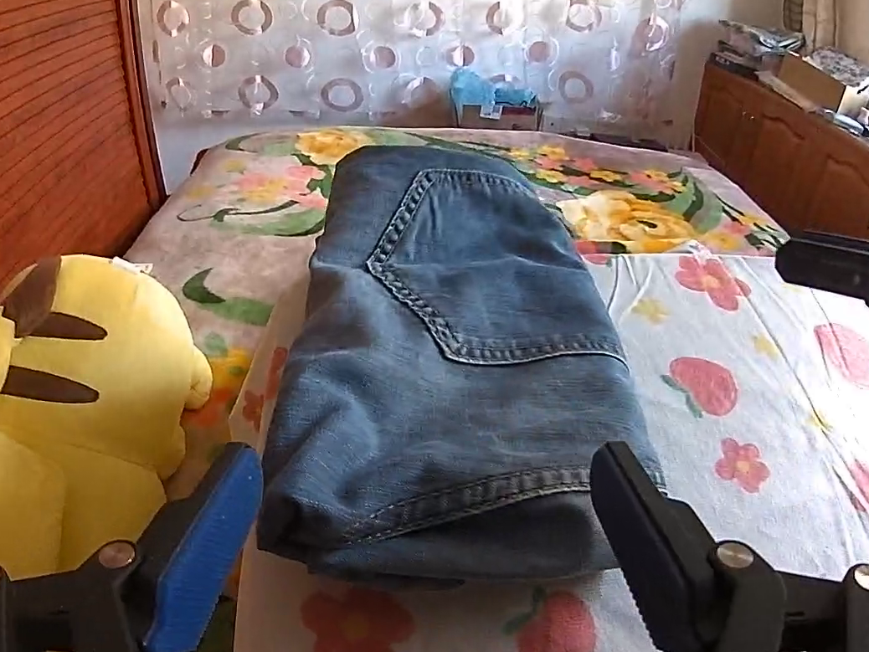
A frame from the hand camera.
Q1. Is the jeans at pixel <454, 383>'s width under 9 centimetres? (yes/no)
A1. No.

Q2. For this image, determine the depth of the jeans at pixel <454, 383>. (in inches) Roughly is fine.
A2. 8 inches.

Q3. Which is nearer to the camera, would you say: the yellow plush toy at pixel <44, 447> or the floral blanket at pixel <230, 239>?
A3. The yellow plush toy.

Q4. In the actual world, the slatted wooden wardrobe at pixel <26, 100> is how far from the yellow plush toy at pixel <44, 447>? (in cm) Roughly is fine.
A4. 58 centimetres.

